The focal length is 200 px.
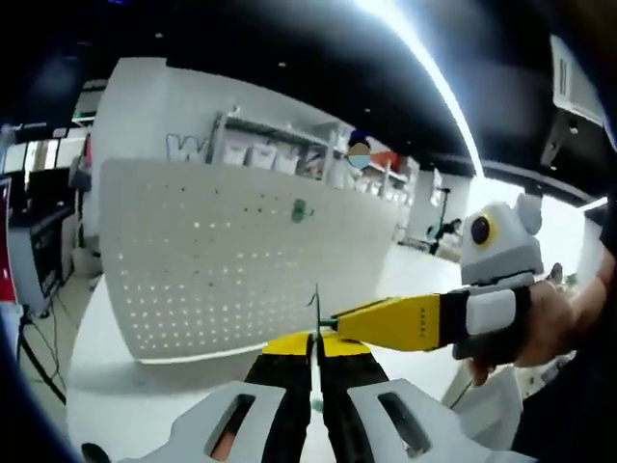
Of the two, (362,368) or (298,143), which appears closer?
(362,368)

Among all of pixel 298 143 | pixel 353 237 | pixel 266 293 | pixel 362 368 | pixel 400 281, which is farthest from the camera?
pixel 298 143

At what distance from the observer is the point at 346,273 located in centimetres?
51.6

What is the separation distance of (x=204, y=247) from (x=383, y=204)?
0.451 metres

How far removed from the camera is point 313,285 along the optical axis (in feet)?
1.492

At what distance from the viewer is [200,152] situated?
2.189 metres

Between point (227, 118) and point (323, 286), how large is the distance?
6.924 ft

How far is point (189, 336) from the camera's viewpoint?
29.9 cm

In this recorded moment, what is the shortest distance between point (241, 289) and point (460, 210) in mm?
5419

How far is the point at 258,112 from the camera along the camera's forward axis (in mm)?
2442

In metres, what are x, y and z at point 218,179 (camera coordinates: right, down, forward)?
(-0.137, -0.082, 0.270)

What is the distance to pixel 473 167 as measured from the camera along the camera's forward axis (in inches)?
143.82

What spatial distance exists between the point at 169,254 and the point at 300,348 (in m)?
0.267

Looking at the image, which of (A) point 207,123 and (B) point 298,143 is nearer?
(A) point 207,123

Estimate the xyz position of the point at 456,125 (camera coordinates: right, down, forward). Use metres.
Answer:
(2.492, -1.896, 2.497)

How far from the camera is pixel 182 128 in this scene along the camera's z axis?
193.7 centimetres

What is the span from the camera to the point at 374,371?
0.064 m
